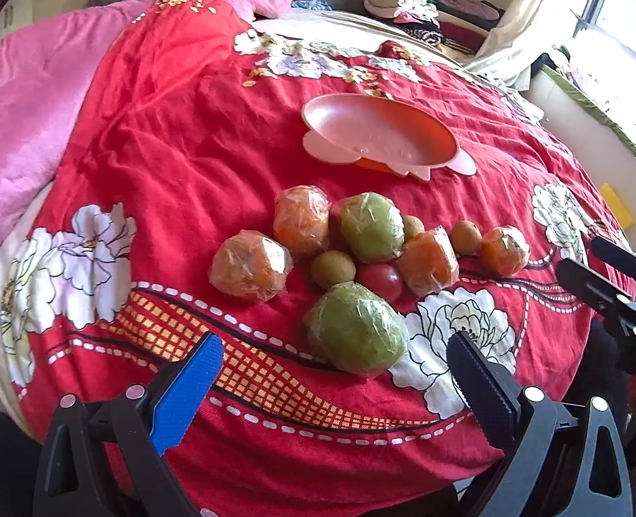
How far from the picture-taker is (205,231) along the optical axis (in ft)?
0.522

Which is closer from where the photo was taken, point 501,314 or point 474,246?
point 501,314

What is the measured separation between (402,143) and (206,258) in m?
0.219

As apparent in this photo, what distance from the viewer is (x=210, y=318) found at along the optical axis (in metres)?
0.136

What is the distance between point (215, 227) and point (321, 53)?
1.454ft

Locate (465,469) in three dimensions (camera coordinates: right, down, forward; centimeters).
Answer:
(9.0, 13.3, 11.7)

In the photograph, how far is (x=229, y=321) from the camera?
139 mm

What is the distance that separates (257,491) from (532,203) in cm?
35.1

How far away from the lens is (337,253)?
0.535ft

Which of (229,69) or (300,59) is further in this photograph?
(300,59)

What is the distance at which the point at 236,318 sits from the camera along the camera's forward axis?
0.465 feet

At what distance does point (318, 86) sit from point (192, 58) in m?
0.197

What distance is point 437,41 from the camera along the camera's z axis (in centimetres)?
118.5

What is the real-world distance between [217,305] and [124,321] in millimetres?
59

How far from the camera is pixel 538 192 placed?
9.75 inches

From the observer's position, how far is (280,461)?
0.368 feet

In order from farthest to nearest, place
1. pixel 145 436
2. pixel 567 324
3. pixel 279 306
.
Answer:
pixel 567 324, pixel 279 306, pixel 145 436

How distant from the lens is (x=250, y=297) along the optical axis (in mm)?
137

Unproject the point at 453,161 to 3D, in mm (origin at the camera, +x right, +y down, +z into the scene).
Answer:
(122, -89, 218)

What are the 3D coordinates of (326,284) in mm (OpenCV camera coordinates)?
(5, 15, 159)

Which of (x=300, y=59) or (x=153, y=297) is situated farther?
(x=300, y=59)

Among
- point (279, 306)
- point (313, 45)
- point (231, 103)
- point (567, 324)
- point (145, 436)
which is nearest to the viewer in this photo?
point (145, 436)

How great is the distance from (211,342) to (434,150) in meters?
0.262
